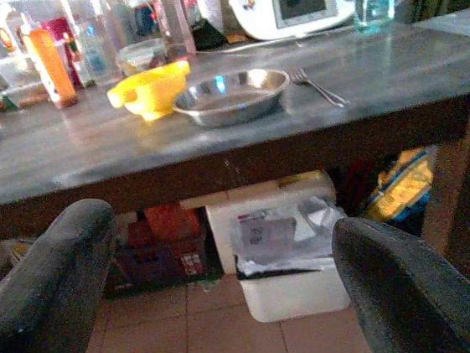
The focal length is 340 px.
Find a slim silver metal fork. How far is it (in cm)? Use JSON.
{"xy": [299, 77], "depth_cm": 51.2}
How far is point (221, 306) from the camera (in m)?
1.065
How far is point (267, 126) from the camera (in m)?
0.401
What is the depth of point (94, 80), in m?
0.811
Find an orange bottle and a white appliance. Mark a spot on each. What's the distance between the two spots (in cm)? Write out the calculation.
Orange bottle: at (38, 42), depth ≈ 64.2 cm
White appliance: at (267, 20), depth ≈ 70.6 cm
Gap in the image plane ≈ 45.0 cm
Depth gap = 70.6 - 64.2 = 6.4 cm
Distance = √(gap in the image plane² + depth gap²) = √(45.0² + 6.4²) = 45.5 cm
